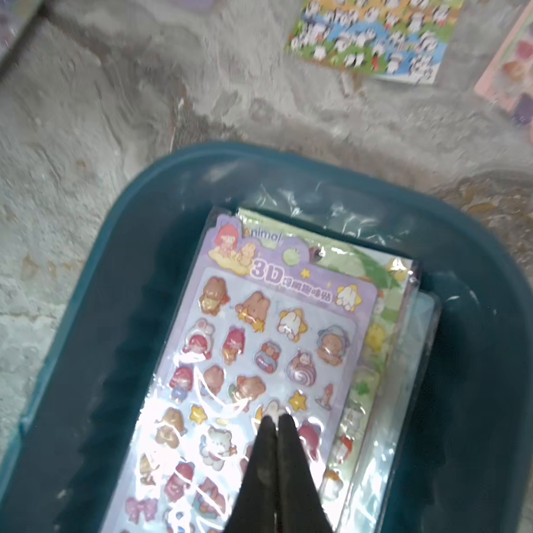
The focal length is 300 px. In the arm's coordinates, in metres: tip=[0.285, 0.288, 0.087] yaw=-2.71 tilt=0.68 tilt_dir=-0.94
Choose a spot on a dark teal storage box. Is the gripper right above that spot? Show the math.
Dark teal storage box: pixel (226, 180)
Where the gripper would land: (295, 400)
Error right in the image ~ -0.030 m
Error up in the image ~ 0.094 m
Image right, in the arm's axes = (cos(yaw), sin(yaw)) = (cos(-2.71), sin(-2.71)) = (-0.908, -0.418)
Image up, in the arm's axes = (-sin(yaw), cos(yaw)) = (0.418, -0.908)
Move = error right * image right + error up * image up = -0.030 * (-0.908, -0.418) + 0.094 * (0.418, -0.908) = (0.067, -0.073) m
New position = tip + move = (0.285, 0.288) + (0.067, -0.073) = (0.352, 0.215) m
Distance to move = sqrt(0.067**2 + (-0.073)**2) = 0.099 m
Lined up (within 0.02 m)? 0.099 >= 0.02, so no
